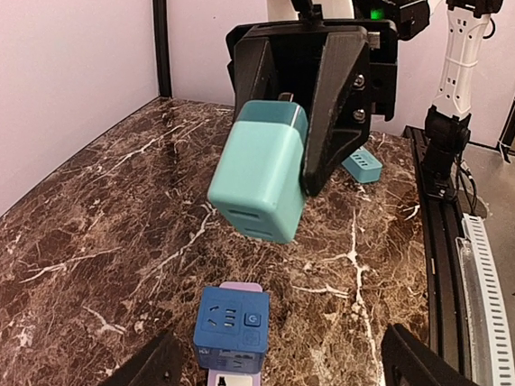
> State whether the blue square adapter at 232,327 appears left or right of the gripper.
left
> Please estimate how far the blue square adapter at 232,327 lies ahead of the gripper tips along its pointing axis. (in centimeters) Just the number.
9.8
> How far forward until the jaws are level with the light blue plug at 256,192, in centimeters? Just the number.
2.6
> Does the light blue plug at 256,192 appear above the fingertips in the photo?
yes
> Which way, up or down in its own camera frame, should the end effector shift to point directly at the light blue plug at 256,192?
up
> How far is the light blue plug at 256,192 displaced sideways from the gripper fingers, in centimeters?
0.9 to the left
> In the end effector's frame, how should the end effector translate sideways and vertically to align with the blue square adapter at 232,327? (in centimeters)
3.8 to the left / 11.4 down
